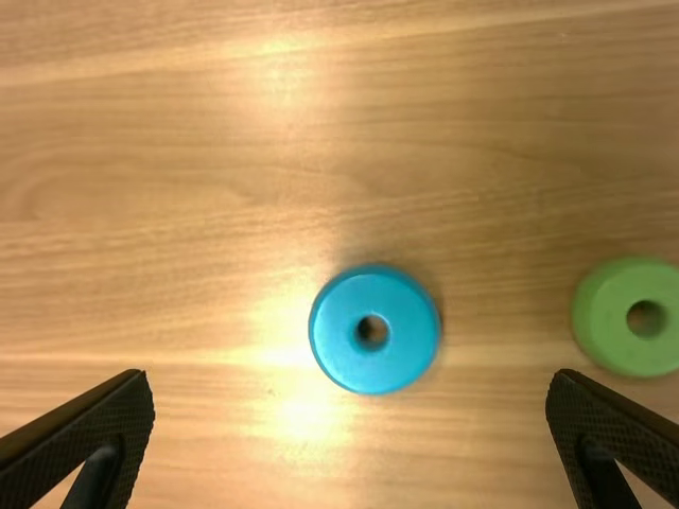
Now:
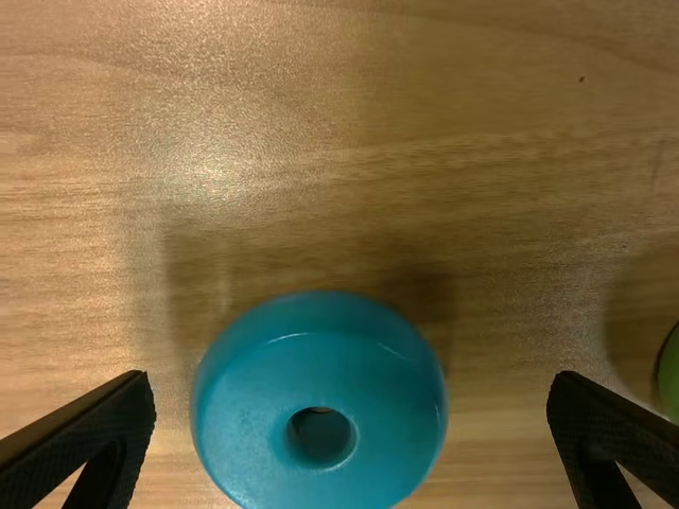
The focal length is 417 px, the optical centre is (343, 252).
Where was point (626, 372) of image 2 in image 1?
[554, 321]
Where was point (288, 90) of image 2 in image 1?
[359, 175]
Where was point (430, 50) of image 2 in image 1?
[420, 155]
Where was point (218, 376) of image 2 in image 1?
[324, 298]
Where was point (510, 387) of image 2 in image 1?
[483, 329]
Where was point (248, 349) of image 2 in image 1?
[339, 284]
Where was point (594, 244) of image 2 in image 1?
[516, 242]
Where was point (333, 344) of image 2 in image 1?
[378, 280]
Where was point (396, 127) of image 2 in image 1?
[407, 188]
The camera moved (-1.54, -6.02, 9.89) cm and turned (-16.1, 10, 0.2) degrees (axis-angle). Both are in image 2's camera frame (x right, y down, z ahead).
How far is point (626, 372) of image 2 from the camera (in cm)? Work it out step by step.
Same point in image 1: (554, 321)
Lens distortion: small
With the camera's turn undone = (554, 321) rotated by (16.1, -10, -0.2) degrees = (468, 201)
Shift in y = 201 - 372 = -171 px
Pixels from centre = 201 - 252 = -51 px
Depth = (focal length · move down - pixels from centre · move ahead) / shift = (417 · (-6.02) - (-51) · 9.89) / (-171) = (-2510.34 - (-504.39)) / (-171) = -2005.95 / (-171) = 11.7 cm
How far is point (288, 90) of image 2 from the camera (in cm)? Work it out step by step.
Same point in image 1: (359, 175)
Lens distortion: small
With the camera's turn undone = (359, 175) rotated by (16.1, -10, -0.2) degrees = (283, 42)
Shift in y = 42 - 90 = -48 px
Pixels from centre = 42 - 252 = -210 px
Depth = (focal length · move down - pixels from centre · move ahead) / shift = (417 · (-6.02) - (-210) · 9.89) / (-48) = (-2510.34 - (-2076.9)) / (-48) = -433.44 / (-48) = 9.0 cm
